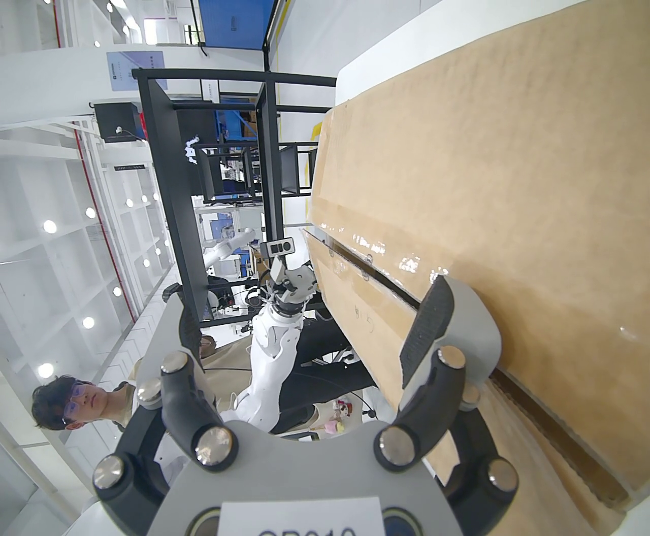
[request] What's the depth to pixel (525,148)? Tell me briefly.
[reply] The estimated depth of pixel (525,148) from the camera is 3in.
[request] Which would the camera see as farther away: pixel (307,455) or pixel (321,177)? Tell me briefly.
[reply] Between pixel (321,177) and pixel (307,455), the one that lies farther from the camera is pixel (321,177).
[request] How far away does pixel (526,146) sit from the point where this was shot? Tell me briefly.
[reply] Pixel (526,146) sits 3in from the camera.
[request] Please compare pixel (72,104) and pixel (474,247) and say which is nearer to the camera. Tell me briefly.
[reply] Of pixel (72,104) and pixel (474,247), the shallower in depth is pixel (474,247).
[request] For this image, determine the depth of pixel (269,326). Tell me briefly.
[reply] The z-distance from the camera to pixel (269,326) is 20in.
